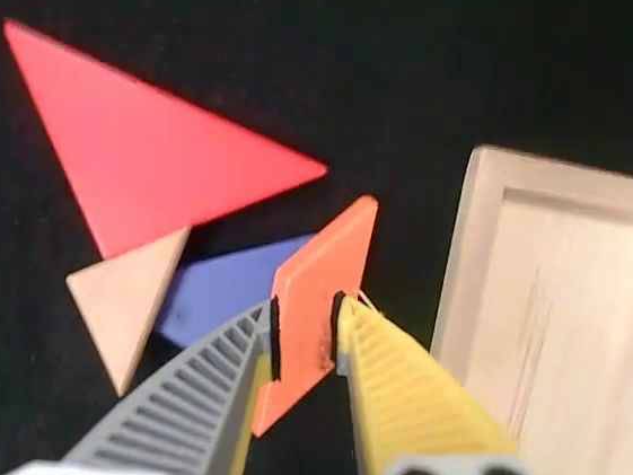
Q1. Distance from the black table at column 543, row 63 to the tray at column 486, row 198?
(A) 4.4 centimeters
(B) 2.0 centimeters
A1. A

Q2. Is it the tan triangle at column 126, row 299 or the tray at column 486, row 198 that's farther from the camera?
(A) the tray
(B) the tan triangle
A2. A

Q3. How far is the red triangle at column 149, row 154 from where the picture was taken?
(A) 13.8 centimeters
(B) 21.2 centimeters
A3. A

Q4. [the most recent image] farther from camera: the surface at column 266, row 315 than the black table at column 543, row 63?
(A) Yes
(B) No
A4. B

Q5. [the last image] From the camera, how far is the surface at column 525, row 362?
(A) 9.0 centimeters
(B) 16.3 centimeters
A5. B

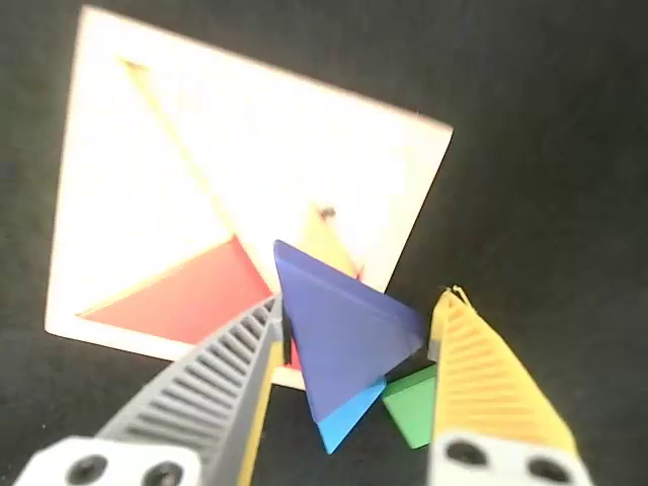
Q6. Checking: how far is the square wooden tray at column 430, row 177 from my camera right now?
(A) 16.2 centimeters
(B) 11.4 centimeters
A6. A

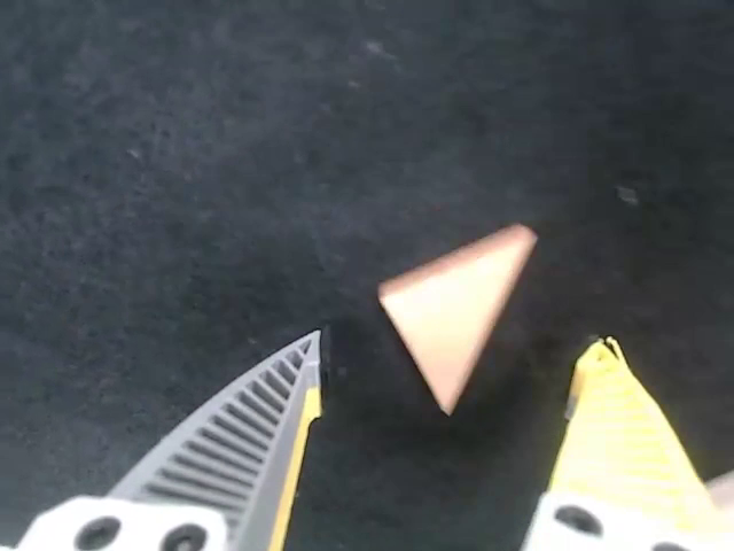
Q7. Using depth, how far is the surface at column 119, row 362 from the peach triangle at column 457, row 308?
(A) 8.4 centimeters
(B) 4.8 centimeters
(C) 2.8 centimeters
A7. A

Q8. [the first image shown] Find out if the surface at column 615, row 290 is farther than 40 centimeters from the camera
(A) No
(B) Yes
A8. A

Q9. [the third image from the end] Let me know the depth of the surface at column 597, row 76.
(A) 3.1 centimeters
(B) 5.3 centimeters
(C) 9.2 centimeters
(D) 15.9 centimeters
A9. D

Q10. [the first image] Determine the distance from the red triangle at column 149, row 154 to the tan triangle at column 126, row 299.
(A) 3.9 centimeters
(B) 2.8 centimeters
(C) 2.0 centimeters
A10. A

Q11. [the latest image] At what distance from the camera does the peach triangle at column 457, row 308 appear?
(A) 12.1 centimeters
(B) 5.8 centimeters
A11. A

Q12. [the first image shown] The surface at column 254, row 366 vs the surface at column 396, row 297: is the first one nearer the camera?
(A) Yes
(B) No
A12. A

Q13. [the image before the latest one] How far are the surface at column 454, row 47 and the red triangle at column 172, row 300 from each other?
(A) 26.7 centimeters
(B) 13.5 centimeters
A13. B

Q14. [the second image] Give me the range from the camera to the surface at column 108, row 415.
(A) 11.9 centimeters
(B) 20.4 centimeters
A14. B

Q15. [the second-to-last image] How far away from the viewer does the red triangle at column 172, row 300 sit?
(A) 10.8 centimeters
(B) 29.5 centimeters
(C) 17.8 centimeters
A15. C

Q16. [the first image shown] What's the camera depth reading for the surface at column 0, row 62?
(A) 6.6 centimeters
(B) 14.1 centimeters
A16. B

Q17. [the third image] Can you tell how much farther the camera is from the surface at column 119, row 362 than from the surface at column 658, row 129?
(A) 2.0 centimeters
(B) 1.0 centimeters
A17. A

